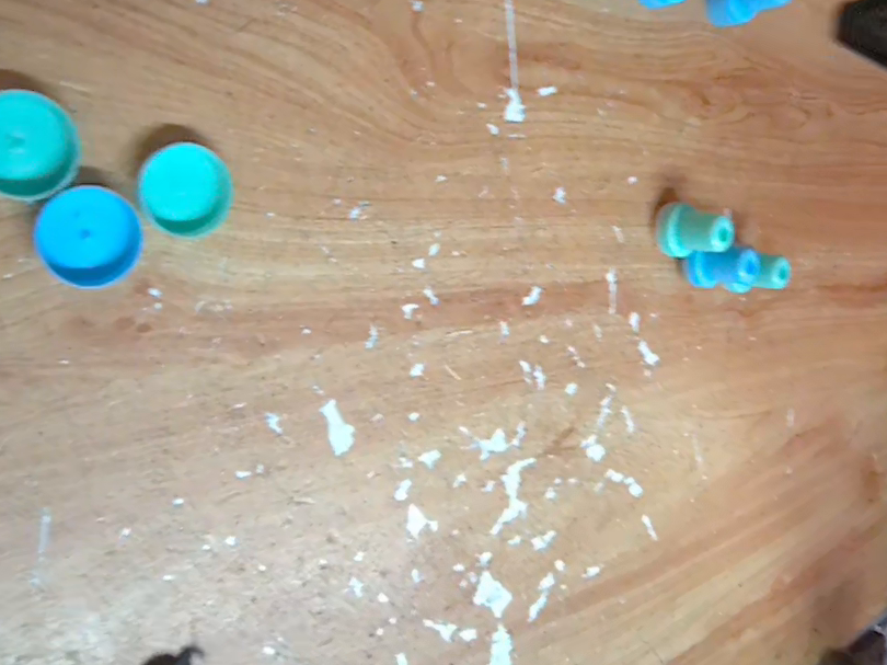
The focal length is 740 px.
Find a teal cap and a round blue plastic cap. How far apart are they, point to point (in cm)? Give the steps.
Teal cap: at (21, 148), depth: about 19.5 cm
Round blue plastic cap: at (87, 230), depth: about 20.7 cm
Offset across the image: about 2.3 cm
Depth offset = 20.7 - 19.5 = 1.2 cm
Straight-line distance = sqrt(offset across the image^2 + depth offset^2) = sqrt(2.3^2 + 1.2^2) = 2.6 cm
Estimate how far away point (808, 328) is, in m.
0.491
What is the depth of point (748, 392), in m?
0.448
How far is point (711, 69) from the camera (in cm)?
39.8
